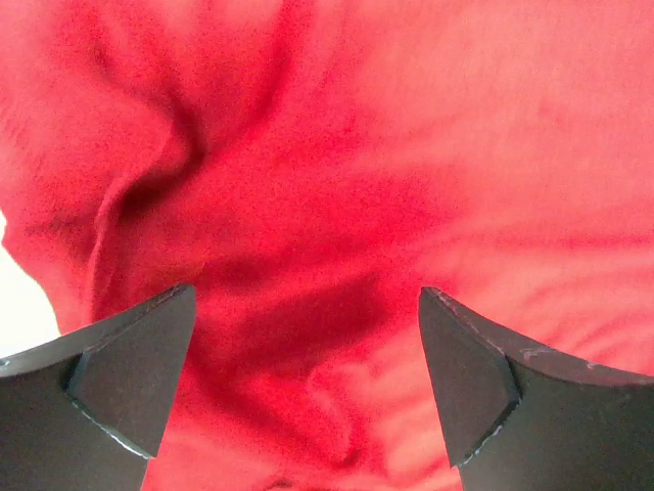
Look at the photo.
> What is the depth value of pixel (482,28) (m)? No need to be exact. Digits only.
0.15
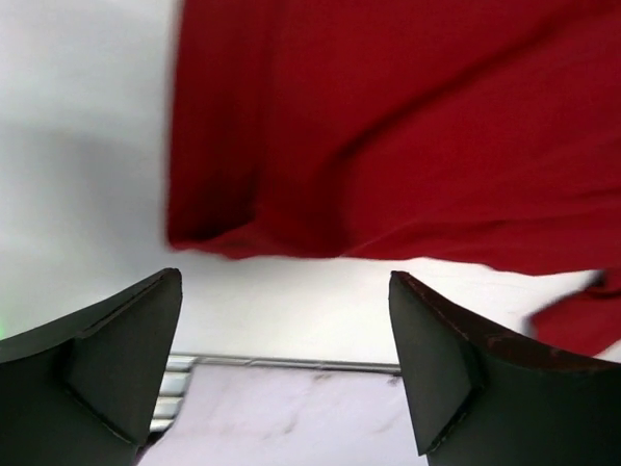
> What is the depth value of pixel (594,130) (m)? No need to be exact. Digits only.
0.21
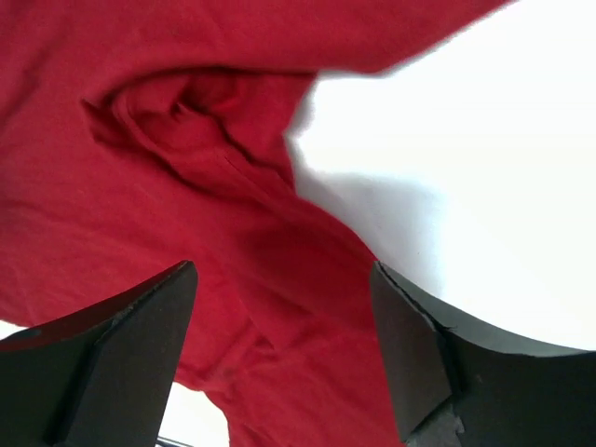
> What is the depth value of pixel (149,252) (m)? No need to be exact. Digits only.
0.26
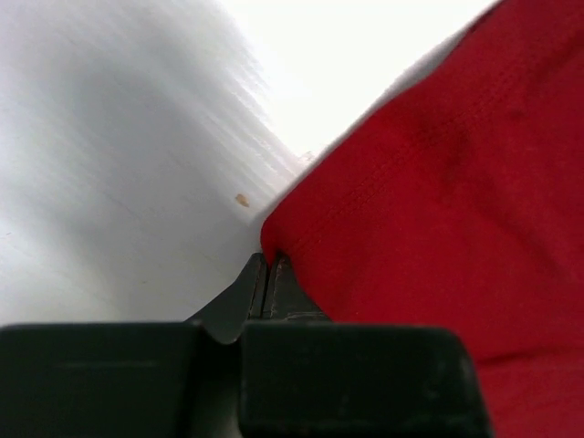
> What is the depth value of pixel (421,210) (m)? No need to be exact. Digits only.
0.14
